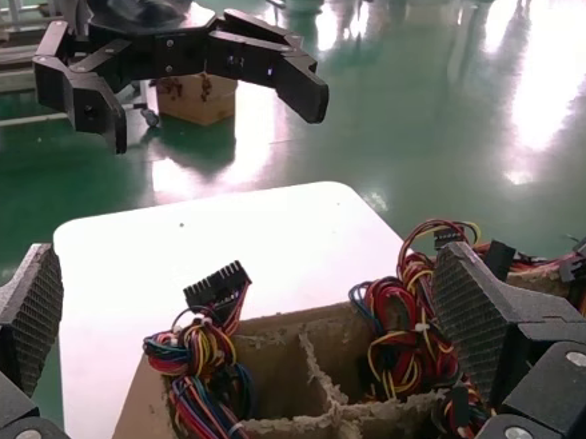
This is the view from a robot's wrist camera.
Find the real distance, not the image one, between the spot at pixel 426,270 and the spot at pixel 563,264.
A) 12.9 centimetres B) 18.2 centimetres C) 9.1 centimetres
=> A) 12.9 centimetres
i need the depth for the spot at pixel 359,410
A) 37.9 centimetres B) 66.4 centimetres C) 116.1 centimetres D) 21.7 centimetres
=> A) 37.9 centimetres
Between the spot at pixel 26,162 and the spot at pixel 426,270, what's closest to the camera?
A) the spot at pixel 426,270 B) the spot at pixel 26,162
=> A) the spot at pixel 426,270
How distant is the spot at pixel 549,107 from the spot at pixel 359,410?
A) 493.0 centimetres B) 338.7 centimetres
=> B) 338.7 centimetres
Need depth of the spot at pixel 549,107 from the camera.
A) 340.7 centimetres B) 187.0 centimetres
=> A) 340.7 centimetres
